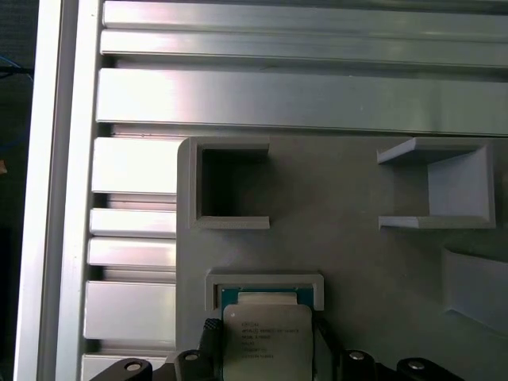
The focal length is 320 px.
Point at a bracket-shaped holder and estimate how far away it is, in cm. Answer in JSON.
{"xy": [459, 163], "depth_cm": 14.3}
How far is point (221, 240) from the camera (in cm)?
16.4
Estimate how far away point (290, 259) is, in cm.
16.4
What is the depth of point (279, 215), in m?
0.166
